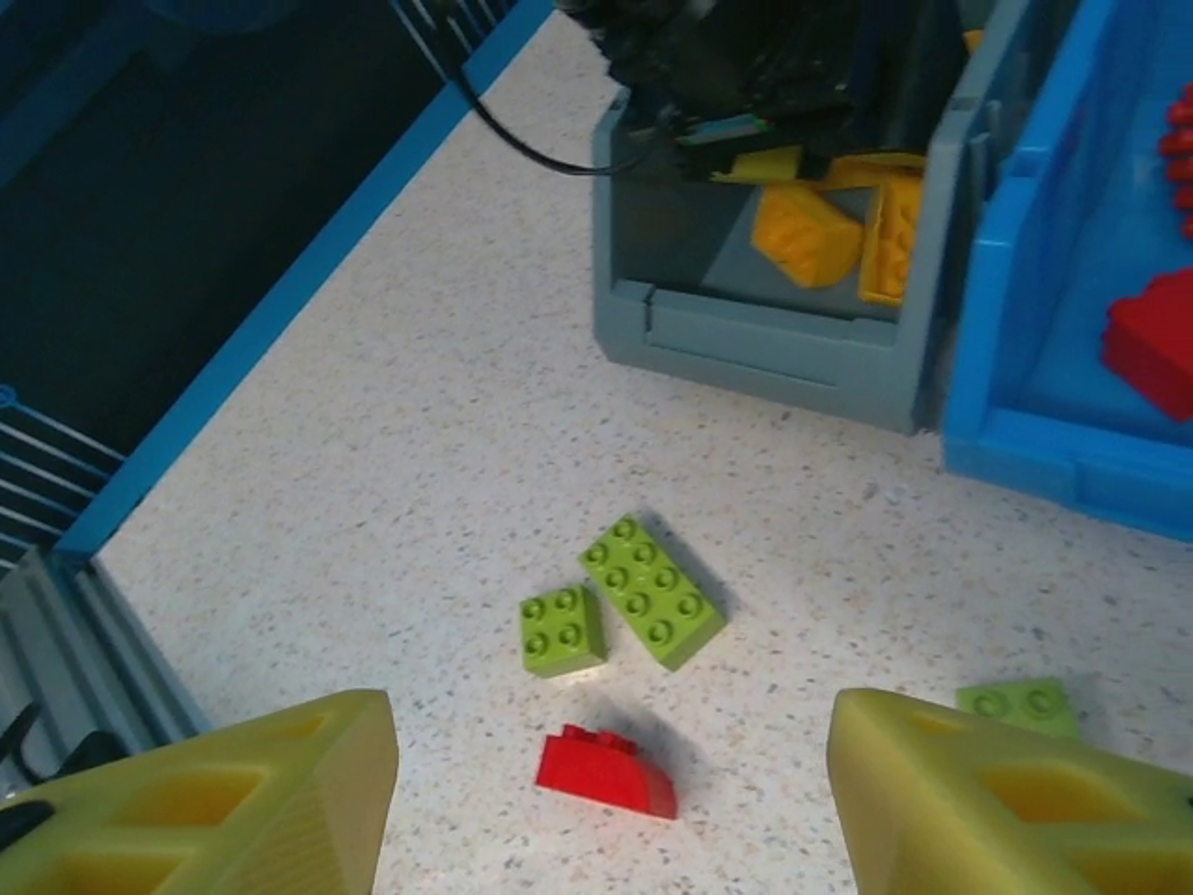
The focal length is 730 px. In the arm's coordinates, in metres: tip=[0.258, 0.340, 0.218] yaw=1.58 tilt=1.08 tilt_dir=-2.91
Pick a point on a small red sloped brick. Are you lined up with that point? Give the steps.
Small red sloped brick: at (606, 771)
Going straight down, the gripper lands at: (844, 850)
Gap right in the picture ~ -0.076 m
Gap up in the picture ~ 0.027 m
Picture right, in the arm's axes = (cos(yaw), sin(yaw)) = (cos(1.58), sin(1.58)) = (-0.009, 1.000)
Picture up, in the arm's axes = (-sin(yaw), cos(yaw)) = (-1.000, -0.009)
Move = gap right * picture right + gap up * picture up = -0.076 * (-0.009, 1.000) + 0.027 * (-1.000, -0.009) = (-0.026, -0.076) m
Target = tip + move = (0.258, 0.340) + (-0.026, -0.076) = (0.232, 0.264) m
Length of the move = sqrt((-0.026)**2 + (-0.076)**2) = 0.080 m
Lined up (within 0.02 m)? 0.080 >= 0.02, so no
